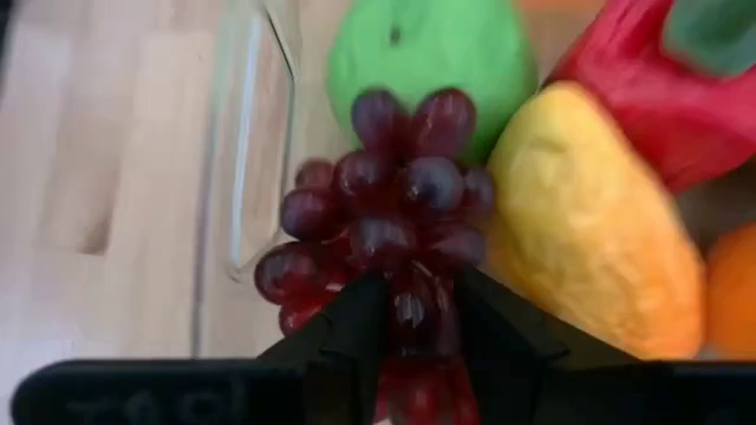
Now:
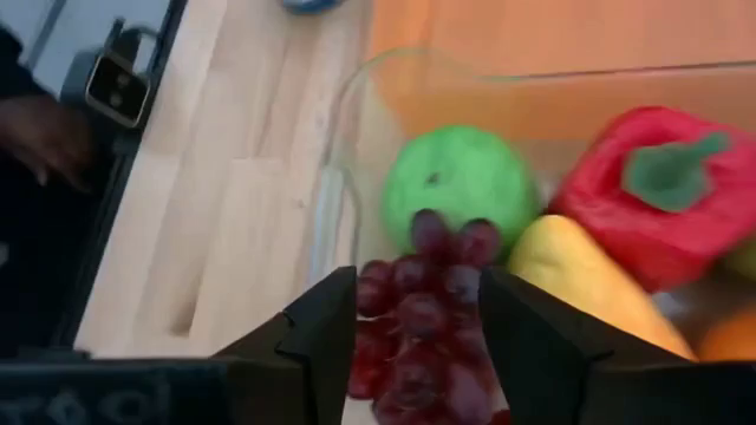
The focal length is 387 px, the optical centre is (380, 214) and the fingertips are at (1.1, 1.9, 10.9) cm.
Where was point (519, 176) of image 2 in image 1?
[514, 30]
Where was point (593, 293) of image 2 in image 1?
[605, 188]
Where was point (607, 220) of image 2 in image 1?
[633, 91]
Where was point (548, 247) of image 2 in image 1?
[551, 127]
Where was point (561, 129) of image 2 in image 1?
out of view
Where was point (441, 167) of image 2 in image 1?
[408, 14]
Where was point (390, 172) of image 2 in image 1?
[342, 29]
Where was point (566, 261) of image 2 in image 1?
[573, 146]
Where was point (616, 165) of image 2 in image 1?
[653, 13]
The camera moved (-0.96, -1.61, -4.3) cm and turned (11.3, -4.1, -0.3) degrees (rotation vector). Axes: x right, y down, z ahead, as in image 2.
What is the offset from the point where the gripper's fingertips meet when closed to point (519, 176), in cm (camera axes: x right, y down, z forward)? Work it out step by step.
Same point in image 1: (514, 30)
Lens distortion: small
With the camera's turn undone = (514, 30) rotated by (-11.3, 4.1, 0.3) degrees = (536, 114)
Disparity in y = 114 - 176 = -62 px
Pixels from centre = 114 - 214 = -100 px
Depth = (focal length * move down - pixels from centre * move ahead) / disparity = (387 * (-1.61) - (-100) * (-4.3)) / (-62) = (-623.07 - 430) / (-62) = -1053.07 / (-62) = 17.0 cm
Right of the camera = (x - centre x) * depth / focal length = (519 - 380) * 17.0 / 387 = 6.1 cm
Down from the camera = (y - centre y) * depth / focal length = (176 - 214) * 17.0 / 387 = -1.7 cm
From the fingertips = (right, down, depth) - fingertips = (6.1, -1.7, 17.0) - (1.1, 1.9, 10.9) = (5.0, -3.6, 6.1) cm
Between the fingers? no
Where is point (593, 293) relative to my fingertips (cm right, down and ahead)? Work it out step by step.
Same point in image 1: (605, 188)
Lens distortion: small
With the camera's turn undone = (605, 188) rotated by (-11.3, 4.1, 0.3) degrees = (645, 267)
Disparity in x = 645 - 593 = 52 px
Pixels from centre = 645 - 380 = 265 px
Depth = (focal length * move right - pixels from centre * move ahead) / disparity = (387 * (-0.96) - 265 * (-4.3)) / 52 = (-371.52 - (-1139.5)) / 52 = 767.98 / 52 = 14.8 cm
Right of the camera = (x - centre x) * depth / focal length = (593 - 380) * 14.8 / 387 = 8.1 cm
Down from the camera = (y - centre y) * depth / focal length = (293 - 214) * 14.8 / 387 = 3.0 cm
From the fingertips = (right, down, depth) - fingertips = (8.1, 3.0, 14.8) - (1.1, 1.9, 10.9) = (7.0, 1.1, 3.9) cm
Between the fingers? no
